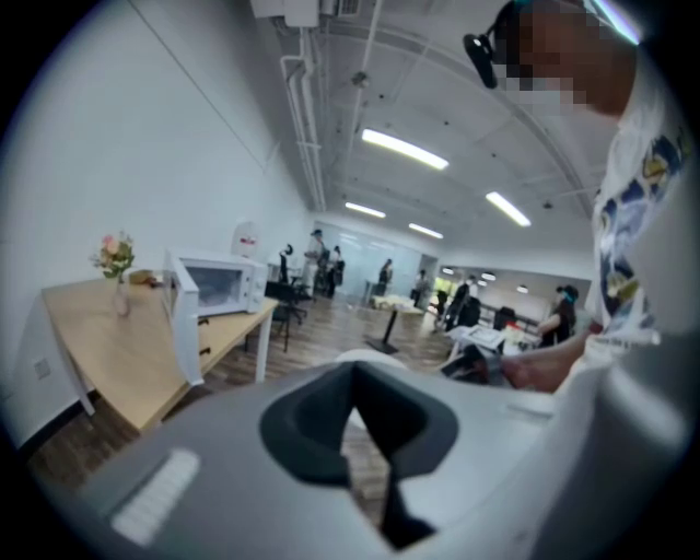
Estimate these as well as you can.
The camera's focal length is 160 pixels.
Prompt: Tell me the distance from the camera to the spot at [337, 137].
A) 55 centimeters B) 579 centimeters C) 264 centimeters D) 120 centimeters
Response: C

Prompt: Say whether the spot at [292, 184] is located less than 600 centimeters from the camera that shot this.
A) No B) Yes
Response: B

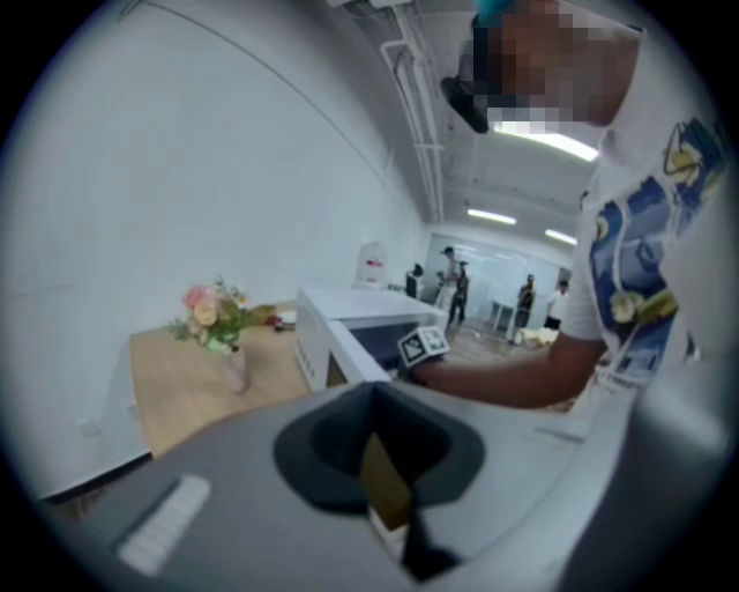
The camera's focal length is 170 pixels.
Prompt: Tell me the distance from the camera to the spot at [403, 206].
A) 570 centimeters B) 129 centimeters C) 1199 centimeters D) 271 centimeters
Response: D

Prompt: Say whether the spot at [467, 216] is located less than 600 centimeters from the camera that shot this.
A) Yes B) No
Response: A

